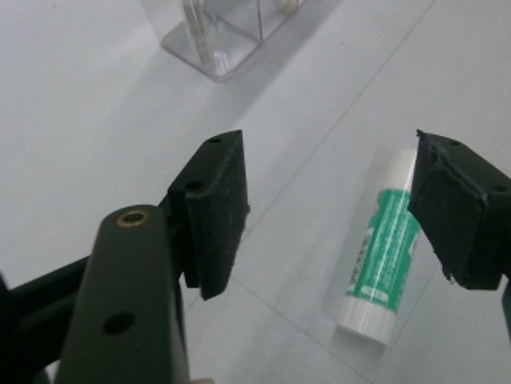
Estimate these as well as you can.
Looking at a transparency of this image from its reverse side, is the frosted pen at (369, 308) to the right or left?

left

Suppose the green label at (382, 261) gets nudged to the right in the picture; would it end up more centred?

no

